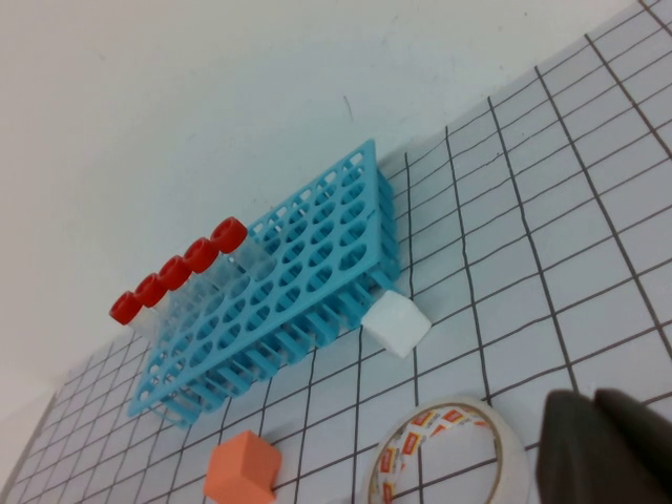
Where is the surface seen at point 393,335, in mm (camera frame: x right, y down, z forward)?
(39, 45, 386)

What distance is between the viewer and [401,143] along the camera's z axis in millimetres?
570

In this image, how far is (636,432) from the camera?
0.09 m

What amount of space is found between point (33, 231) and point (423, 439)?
50.9 centimetres

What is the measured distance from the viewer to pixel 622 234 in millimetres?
343

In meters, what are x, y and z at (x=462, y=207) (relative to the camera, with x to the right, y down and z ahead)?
(0.096, -0.039, 0.457)

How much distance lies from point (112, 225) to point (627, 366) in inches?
20.46

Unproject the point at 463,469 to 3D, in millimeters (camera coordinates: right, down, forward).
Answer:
(65, 100, 307)

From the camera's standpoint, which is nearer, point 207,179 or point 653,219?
point 653,219

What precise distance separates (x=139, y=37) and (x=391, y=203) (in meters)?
0.25

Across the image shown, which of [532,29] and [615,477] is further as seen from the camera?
[532,29]

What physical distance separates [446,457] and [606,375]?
8.6cm

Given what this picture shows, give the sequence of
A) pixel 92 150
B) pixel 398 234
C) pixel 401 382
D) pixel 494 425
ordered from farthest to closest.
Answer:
pixel 92 150, pixel 398 234, pixel 401 382, pixel 494 425

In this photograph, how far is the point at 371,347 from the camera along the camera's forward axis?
16.48 inches

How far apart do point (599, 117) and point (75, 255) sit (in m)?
0.53

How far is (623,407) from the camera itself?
10.3cm

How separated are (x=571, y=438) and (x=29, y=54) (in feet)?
1.87

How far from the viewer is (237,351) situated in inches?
17.79

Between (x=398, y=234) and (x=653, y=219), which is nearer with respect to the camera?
(x=653, y=219)

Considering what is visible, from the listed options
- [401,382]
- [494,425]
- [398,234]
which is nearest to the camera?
[494,425]

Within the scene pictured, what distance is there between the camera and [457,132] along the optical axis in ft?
1.75

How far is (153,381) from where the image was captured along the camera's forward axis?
1.705ft

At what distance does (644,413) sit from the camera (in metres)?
0.10
